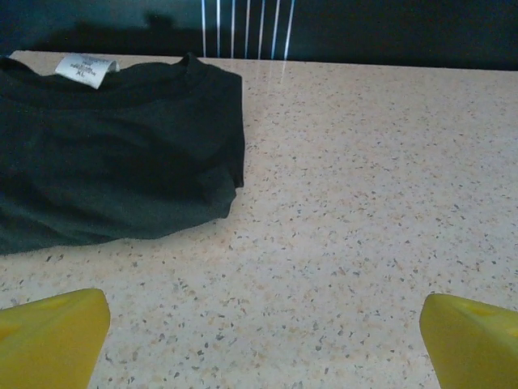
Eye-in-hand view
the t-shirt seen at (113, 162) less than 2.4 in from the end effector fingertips no
